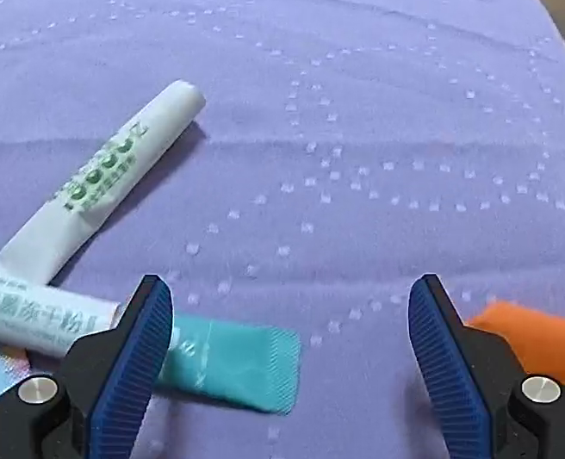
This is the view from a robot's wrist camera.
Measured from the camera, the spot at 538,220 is 16.8 centimetres away.
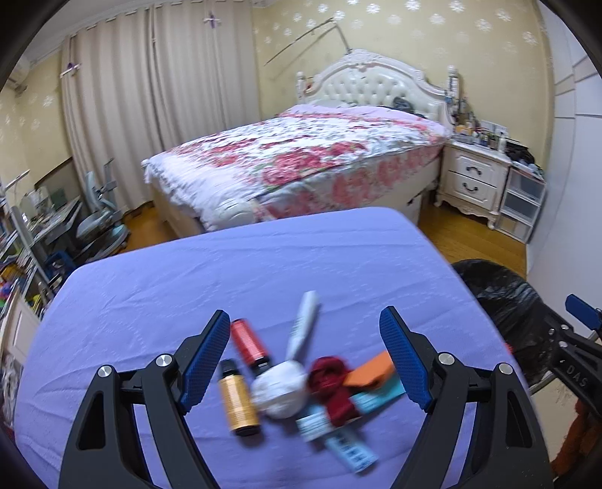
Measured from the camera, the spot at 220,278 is 29.1 centimetres away.
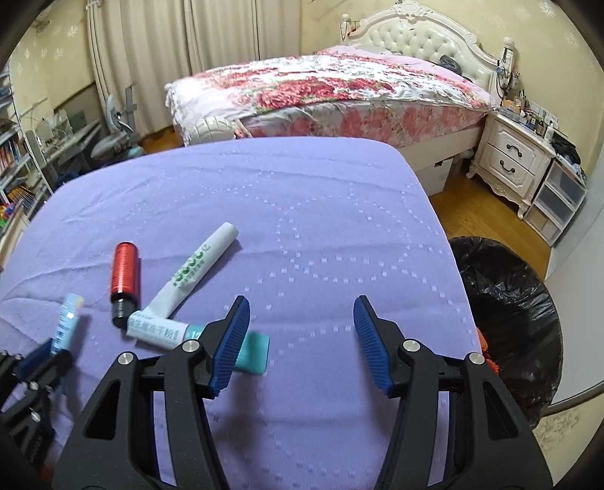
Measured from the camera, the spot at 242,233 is 18.1 centimetres away.
